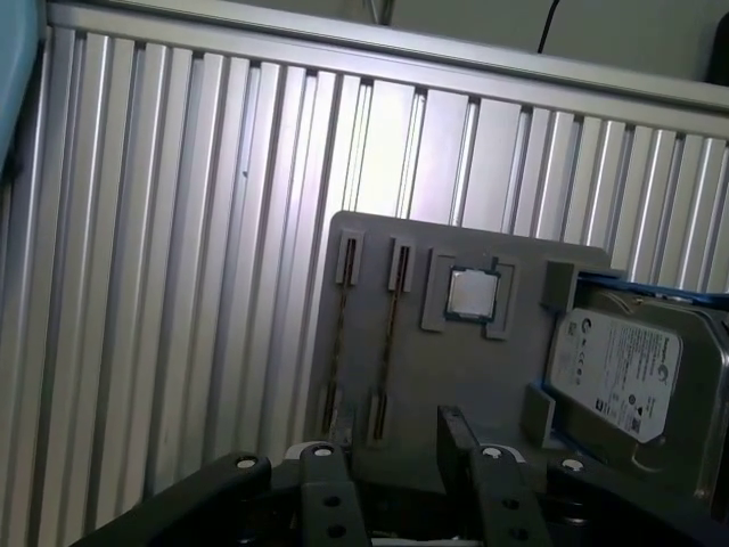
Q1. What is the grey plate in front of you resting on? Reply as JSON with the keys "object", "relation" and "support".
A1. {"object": "grey plate", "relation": "on", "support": "ridged metal surface"}

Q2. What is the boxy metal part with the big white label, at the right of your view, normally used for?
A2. Storing computer data

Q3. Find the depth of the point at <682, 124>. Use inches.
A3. 13.0 in

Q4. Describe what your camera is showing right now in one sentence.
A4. Black gripper fingers reach over a grey holder carrying computer parts, set on a ridged silver metal surface.

